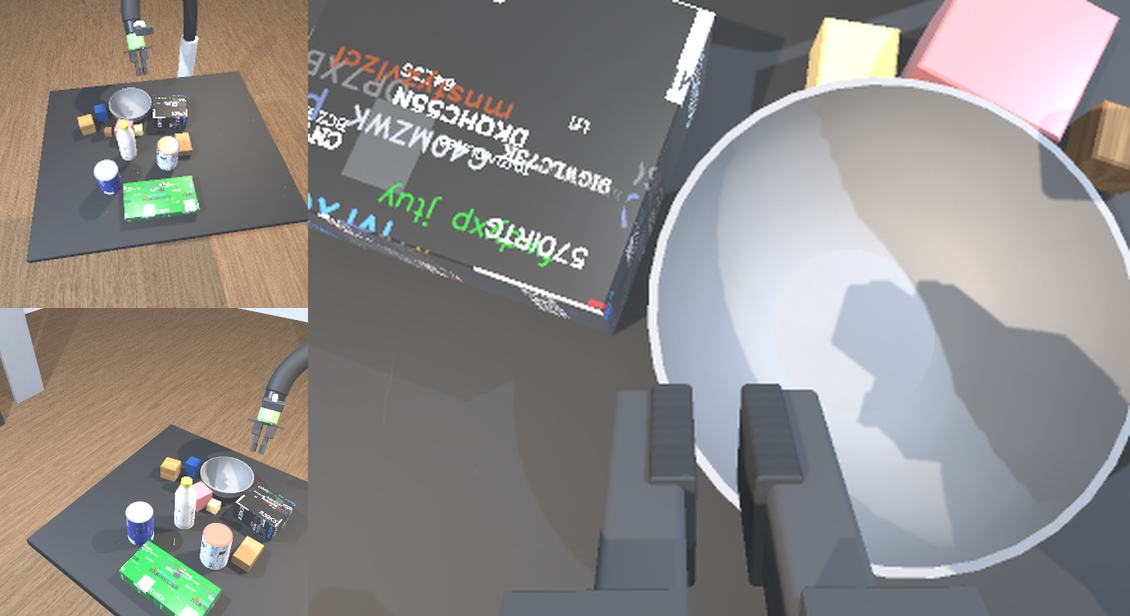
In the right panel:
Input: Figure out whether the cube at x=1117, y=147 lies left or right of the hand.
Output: right
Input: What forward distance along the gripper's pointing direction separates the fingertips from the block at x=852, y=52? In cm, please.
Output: 18.1
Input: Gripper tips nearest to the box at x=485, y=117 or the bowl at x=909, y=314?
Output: box
